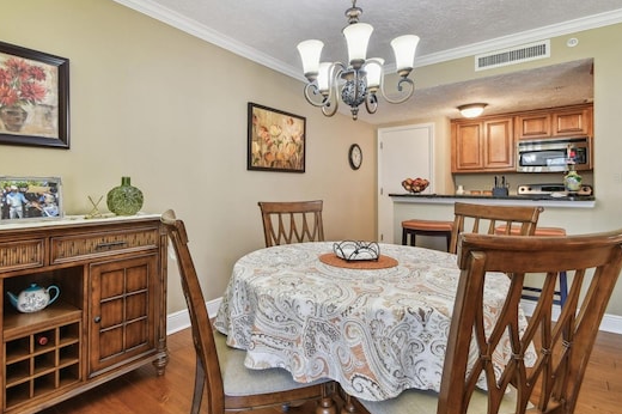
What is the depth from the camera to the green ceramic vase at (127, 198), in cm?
193.2
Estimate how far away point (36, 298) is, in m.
1.609
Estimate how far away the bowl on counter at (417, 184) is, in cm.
362.1
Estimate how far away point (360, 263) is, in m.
1.606
